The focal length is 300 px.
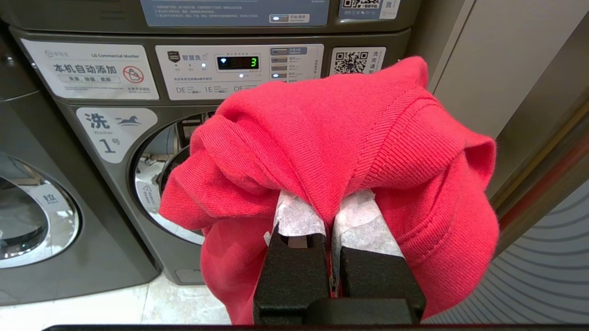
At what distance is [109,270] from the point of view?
1.056 metres

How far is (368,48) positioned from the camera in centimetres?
55.0

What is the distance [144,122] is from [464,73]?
64.6cm

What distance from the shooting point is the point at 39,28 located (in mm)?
458

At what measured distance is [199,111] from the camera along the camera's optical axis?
0.595 m

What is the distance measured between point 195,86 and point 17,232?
2.473 feet

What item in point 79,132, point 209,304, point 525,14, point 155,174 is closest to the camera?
point 525,14

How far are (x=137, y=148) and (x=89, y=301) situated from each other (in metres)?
0.870

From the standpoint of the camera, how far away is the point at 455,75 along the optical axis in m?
0.594

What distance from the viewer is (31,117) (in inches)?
23.72

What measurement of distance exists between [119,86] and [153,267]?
86.5 cm

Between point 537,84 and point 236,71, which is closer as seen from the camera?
point 236,71

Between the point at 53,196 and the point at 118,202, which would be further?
the point at 118,202

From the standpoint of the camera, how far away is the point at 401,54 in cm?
57.6

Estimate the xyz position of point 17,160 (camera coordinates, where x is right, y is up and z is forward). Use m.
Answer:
(-0.612, 0.011, 0.658)

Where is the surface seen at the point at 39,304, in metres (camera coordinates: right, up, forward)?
(-0.967, -0.531, 1.129)

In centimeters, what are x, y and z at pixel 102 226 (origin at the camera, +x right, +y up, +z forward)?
(-57.0, -18.4, 88.6)

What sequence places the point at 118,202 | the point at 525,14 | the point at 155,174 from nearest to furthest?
the point at 525,14 → the point at 155,174 → the point at 118,202

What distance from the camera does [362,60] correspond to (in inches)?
22.27

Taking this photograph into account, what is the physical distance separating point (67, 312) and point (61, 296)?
64 millimetres

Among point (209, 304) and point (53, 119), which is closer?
point (53, 119)

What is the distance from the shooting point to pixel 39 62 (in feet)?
1.647
